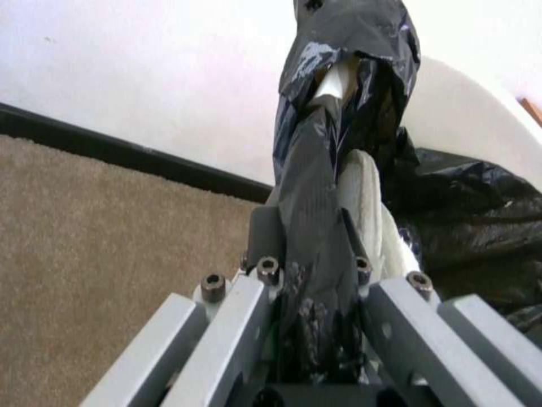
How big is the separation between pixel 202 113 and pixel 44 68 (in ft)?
0.736

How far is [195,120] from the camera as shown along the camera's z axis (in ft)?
1.592

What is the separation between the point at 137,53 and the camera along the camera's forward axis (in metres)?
0.383

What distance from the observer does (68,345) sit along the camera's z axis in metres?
0.396

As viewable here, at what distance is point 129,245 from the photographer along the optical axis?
0.489 m

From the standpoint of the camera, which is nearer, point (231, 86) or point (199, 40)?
point (199, 40)

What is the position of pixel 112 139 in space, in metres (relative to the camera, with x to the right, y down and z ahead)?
(-0.287, -0.087, 0.499)

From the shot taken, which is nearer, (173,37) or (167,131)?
(173,37)

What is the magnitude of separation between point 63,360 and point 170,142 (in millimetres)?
305

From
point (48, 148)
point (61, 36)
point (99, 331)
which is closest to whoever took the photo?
point (61, 36)

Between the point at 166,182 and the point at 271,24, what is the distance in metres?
0.333

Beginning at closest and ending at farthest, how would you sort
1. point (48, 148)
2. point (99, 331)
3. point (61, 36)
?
point (61, 36) < point (99, 331) < point (48, 148)

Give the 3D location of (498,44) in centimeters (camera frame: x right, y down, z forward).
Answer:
(35.2, -18.3, 41.8)

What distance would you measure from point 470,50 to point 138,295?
613 mm

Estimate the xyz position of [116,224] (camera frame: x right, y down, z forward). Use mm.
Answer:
(-275, 28, 491)

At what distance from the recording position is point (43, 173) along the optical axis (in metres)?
0.464

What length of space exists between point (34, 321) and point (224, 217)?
1.118 ft

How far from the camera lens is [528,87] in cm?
48.0

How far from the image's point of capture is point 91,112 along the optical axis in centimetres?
45.4

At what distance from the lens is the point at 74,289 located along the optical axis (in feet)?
1.394

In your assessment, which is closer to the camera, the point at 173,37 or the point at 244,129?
the point at 173,37

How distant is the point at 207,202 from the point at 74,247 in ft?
0.813

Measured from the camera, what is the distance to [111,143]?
501 mm
